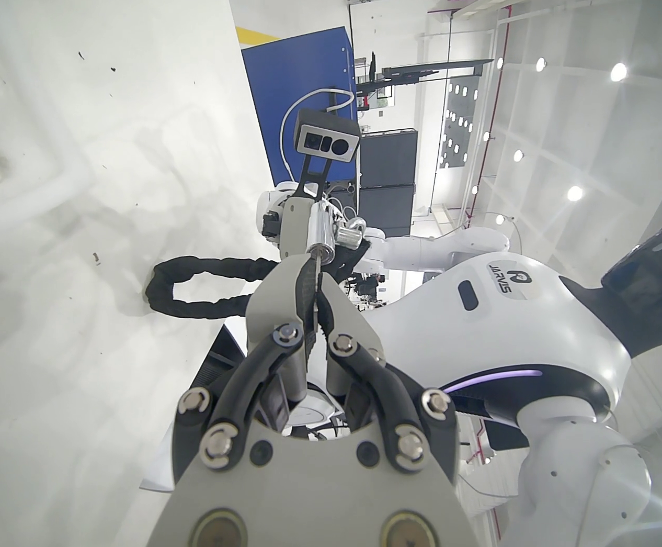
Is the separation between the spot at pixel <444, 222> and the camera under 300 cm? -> No
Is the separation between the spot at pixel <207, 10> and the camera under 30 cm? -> No
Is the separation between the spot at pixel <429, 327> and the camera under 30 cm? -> No
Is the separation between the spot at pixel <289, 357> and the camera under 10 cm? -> Yes
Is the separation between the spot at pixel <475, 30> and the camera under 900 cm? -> Yes
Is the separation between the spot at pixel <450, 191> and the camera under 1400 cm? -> Yes
